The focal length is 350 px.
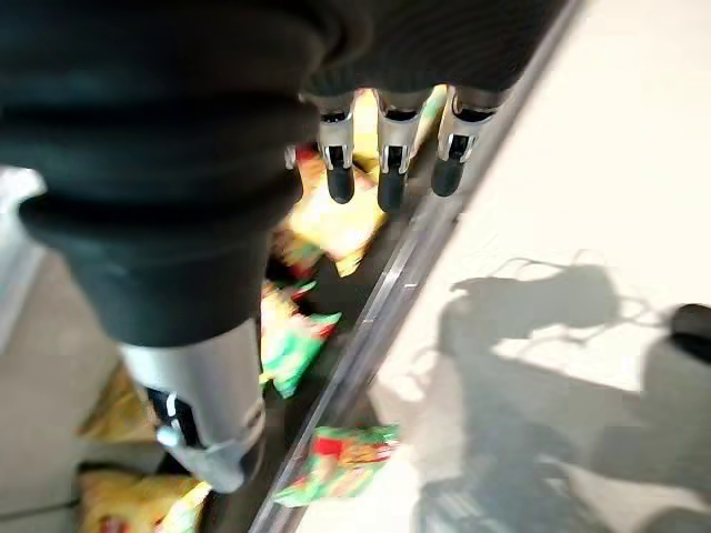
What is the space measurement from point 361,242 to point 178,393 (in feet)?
1.820

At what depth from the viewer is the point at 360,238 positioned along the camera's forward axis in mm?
607

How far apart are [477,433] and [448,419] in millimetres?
49

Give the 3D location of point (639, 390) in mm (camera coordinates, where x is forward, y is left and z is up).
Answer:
(514, -441, -157)

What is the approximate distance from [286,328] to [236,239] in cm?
53.5

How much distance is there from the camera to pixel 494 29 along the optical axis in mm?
69

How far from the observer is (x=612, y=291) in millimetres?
546

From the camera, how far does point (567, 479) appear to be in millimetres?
530

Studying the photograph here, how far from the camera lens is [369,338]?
2.024ft

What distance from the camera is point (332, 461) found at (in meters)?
0.558

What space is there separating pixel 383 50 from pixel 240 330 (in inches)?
2.51

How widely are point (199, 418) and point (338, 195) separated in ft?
0.501

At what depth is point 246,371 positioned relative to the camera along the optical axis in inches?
3.10

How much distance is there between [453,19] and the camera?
0.215 feet

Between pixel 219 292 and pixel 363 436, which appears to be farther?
pixel 363 436

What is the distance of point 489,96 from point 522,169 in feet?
1.983

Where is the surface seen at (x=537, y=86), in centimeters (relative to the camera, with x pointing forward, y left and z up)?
(63.3, -35.7, 35.6)

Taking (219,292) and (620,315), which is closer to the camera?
(219,292)

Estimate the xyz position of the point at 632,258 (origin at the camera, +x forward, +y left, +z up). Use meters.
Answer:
(0.543, -0.454, 0.039)

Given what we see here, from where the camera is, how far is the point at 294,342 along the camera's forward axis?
23.11 inches

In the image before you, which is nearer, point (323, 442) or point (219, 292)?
point (219, 292)
